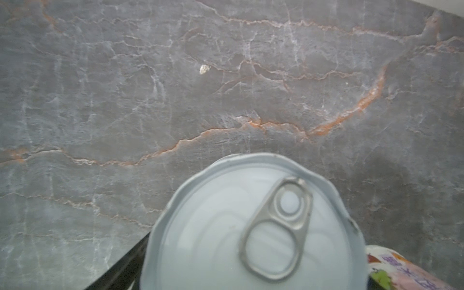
How close are the fingertips to the floor can at column 253, row 226, distance-wise? (Unit: mm) Just the number.
47
